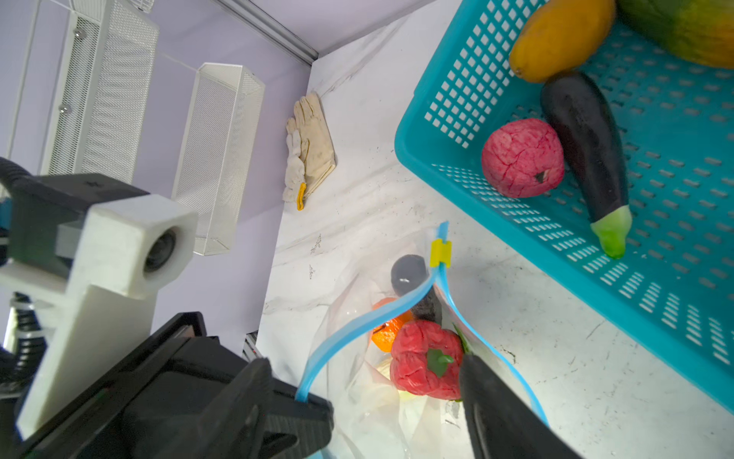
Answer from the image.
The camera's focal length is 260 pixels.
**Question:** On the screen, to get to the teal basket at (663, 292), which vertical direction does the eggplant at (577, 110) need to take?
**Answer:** Down

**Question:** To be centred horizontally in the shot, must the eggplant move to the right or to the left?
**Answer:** Left

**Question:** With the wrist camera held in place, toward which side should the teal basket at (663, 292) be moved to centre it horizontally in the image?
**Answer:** Left

